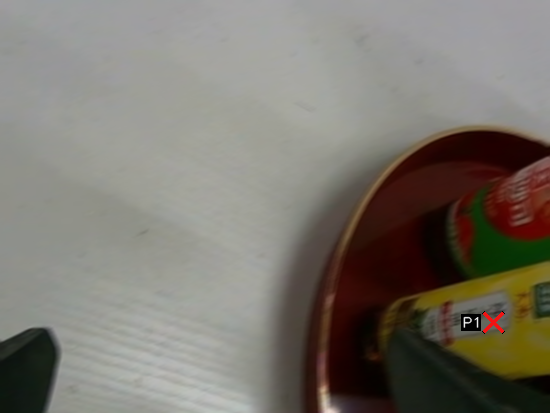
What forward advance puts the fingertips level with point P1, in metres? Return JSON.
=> {"result_m": 0.034}
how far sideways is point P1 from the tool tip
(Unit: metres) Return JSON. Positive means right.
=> {"right_m": 0.096}
